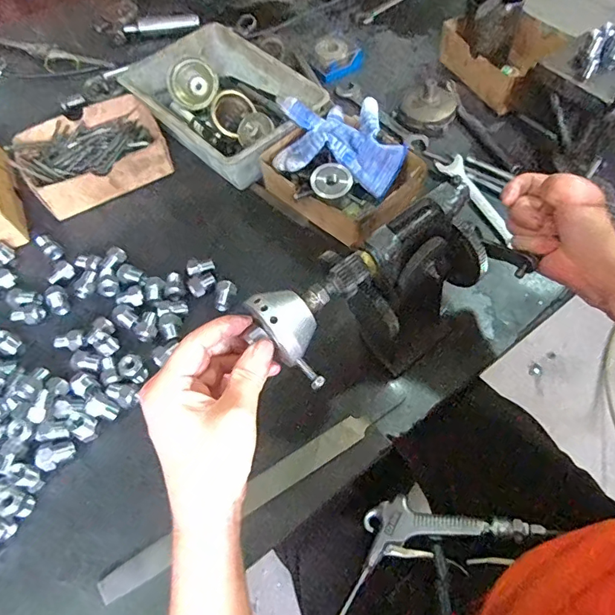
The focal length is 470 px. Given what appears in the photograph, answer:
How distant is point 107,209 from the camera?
24.13 inches

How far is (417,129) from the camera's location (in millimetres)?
641

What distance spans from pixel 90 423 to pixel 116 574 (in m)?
0.132

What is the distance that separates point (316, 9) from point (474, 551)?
2.862ft

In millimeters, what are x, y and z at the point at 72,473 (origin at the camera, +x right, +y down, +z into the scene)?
(-214, 152, 433)

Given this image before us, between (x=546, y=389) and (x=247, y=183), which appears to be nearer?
(x=247, y=183)

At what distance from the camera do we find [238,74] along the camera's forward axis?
2.332 ft

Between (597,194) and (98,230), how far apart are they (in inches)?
21.53

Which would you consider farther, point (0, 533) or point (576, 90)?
point (576, 90)

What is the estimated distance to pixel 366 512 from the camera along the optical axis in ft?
1.691

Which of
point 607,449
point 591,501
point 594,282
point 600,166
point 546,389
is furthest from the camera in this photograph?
point 546,389

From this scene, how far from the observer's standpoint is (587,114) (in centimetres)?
51.9

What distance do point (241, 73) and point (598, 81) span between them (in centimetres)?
47.5

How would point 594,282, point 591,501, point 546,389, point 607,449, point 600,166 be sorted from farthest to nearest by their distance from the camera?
point 546,389 → point 607,449 → point 600,166 → point 591,501 → point 594,282

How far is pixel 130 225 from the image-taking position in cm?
59.9

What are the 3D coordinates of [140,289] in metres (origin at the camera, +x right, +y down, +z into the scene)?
(-0.183, -0.020, 0.521)

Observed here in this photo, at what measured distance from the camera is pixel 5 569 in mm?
396

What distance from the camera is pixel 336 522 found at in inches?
20.22

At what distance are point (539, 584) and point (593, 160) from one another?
466mm

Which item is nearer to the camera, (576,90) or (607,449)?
(576,90)

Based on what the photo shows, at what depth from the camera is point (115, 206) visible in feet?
2.018

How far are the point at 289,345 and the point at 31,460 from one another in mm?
292

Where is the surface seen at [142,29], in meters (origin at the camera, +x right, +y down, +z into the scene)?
(-0.273, -0.462, 0.786)
